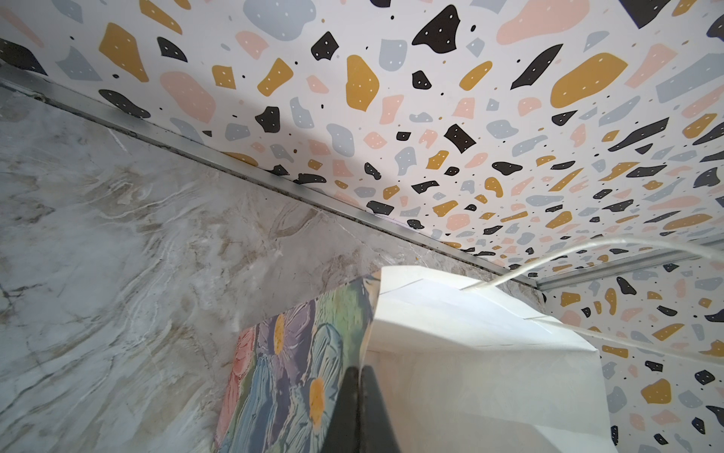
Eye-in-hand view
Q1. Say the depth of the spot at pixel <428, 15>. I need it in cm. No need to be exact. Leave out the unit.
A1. 24

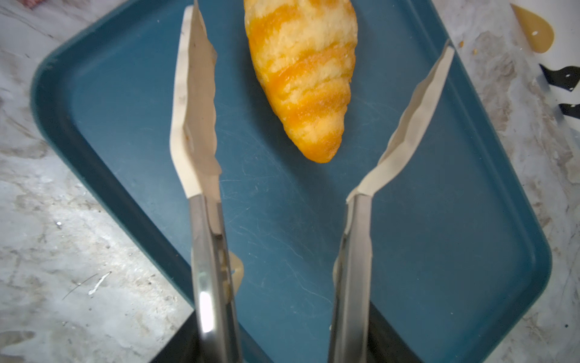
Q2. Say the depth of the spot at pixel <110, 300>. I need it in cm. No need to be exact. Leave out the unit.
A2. 14

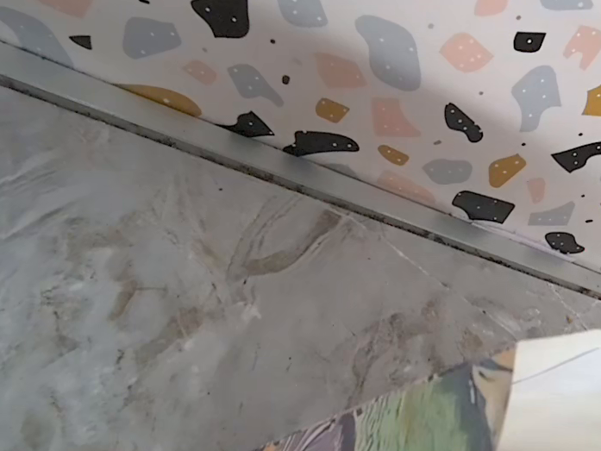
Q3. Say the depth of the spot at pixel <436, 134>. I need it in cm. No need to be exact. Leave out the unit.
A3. 43

